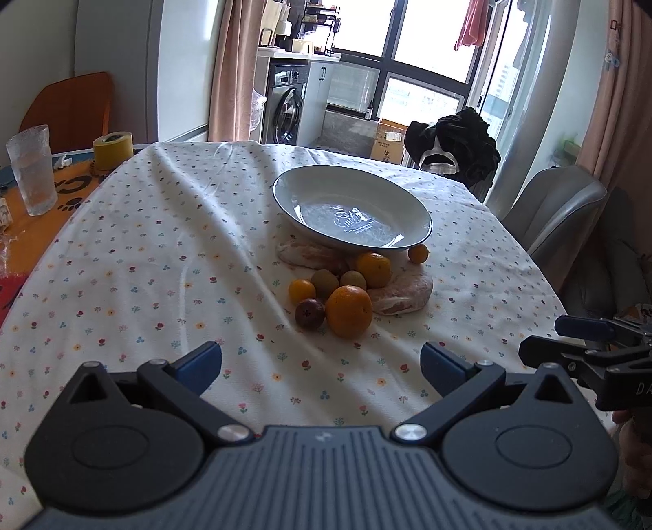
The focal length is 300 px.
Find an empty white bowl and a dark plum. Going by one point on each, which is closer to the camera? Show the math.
Empty white bowl: pixel (312, 184), depth ~ 41.9 cm
Dark plum: pixel (310, 313), depth ~ 24.7 cm
Comparison: 24.7 < 41.9
Closer to the camera: dark plum
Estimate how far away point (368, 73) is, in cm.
238.4
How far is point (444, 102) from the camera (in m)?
2.364
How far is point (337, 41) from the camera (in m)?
2.237
